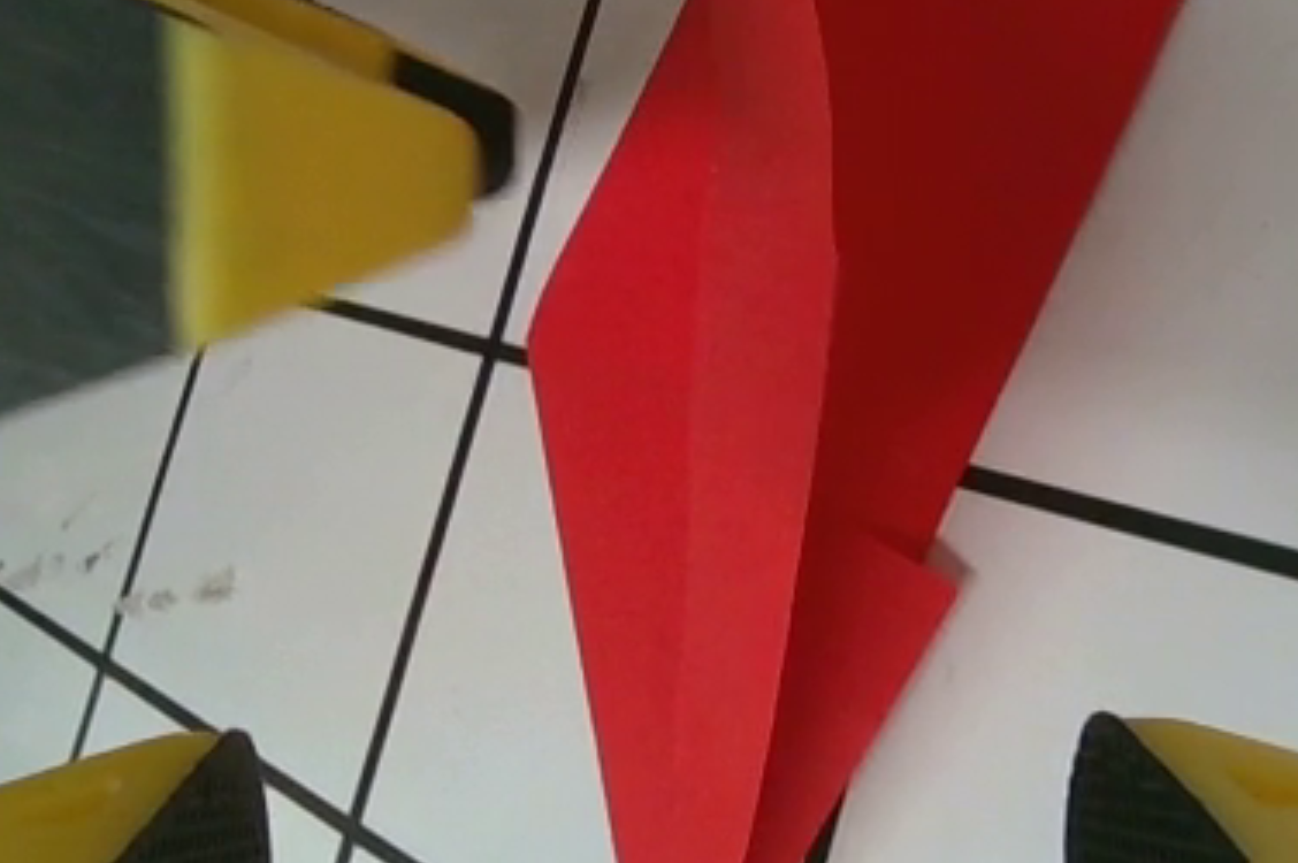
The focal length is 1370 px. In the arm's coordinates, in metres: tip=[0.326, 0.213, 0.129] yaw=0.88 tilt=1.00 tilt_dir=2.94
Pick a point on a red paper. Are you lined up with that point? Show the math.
Red paper: pixel (888, 32)
Where the gripper would land if it went straight down: (1188, 805)
Gap right in the image ~ -0.029 m
Gap up in the image ~ 0.126 m
Image right, in the arm's axes = (cos(yaw), sin(yaw)) = (cos(0.88), sin(0.88)) = (0.637, 0.771)
Image up, in the arm's axes = (-sin(yaw), cos(yaw)) = (-0.771, 0.637)
Move = gap right * image right + gap up * image up = -0.029 * (0.637, 0.771) + 0.126 * (-0.771, 0.637) = (-0.116, 0.058) m
New position = tip + move = (0.326, 0.213) + (-0.116, 0.058) = (0.210, 0.271) m
Distance to move = sqrt((-0.116)**2 + 0.058**2) = 0.130 m
Lined up (within 0.02 m)? 0.130 >= 0.02, so no
